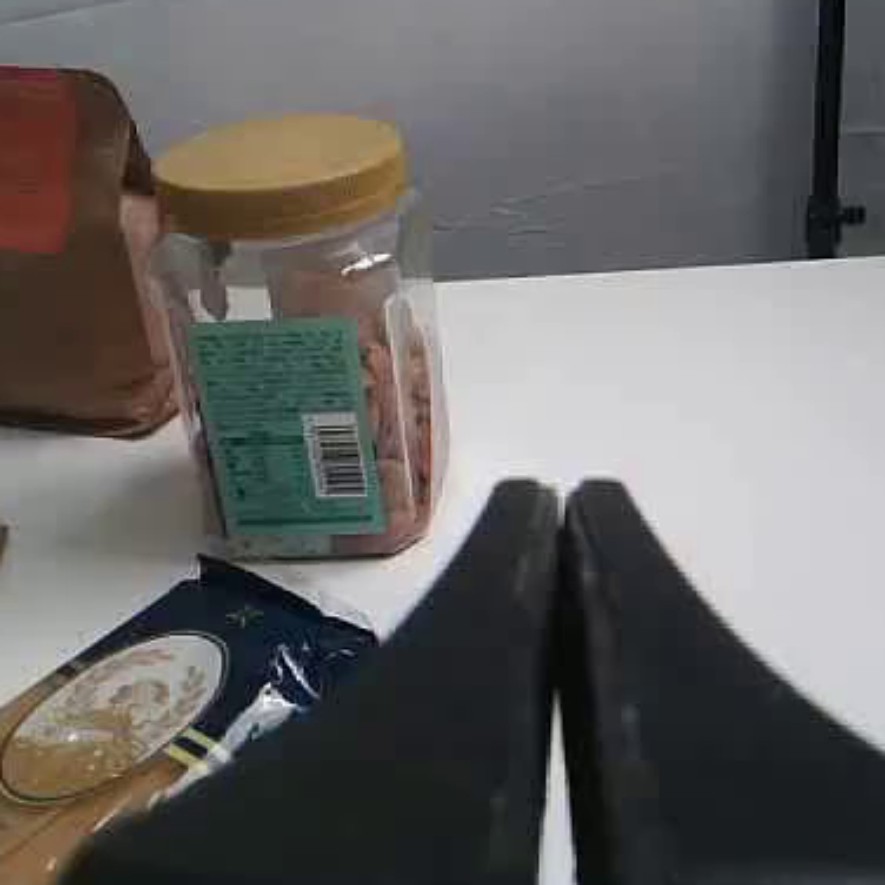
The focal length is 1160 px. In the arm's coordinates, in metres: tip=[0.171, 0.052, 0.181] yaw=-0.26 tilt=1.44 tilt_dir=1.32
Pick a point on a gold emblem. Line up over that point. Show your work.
Gold emblem: at (111, 726)
Going straight down, the gripper lands: below the image
Gap right in the image ≈ -0.146 m
Gap up in the image ≈ 0.168 m
Image right, in the arm's axes = (cos(yaw), sin(yaw)) = (cos(-0.26), sin(-0.26)) = (0.966, -0.257)
Image up, in the arm's axes = (-sin(yaw), cos(yaw)) = (0.257, 0.966)
Move = gap right · image right + gap up · image up = -0.146 · (0.966, -0.257) + 0.168 · (0.257, 0.966) = (-0.098, 0.200) m
New position = tip + move = (0.171, 0.052) + (-0.098, 0.200) = (0.073, 0.252) m
Distance to move = √((-0.098)² + 0.200²) = 0.223 m
Lined up before moving (within 0.02 m)? 0.223 ≥ 0.02, so no
